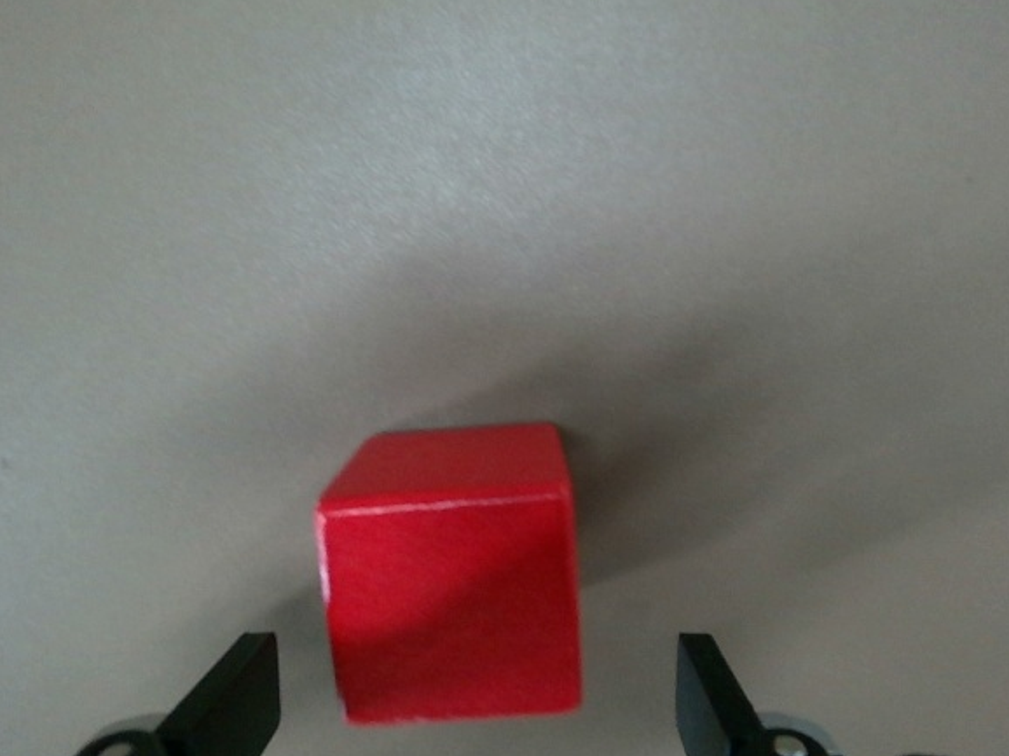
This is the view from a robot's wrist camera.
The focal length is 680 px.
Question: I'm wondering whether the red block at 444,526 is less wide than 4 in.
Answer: yes

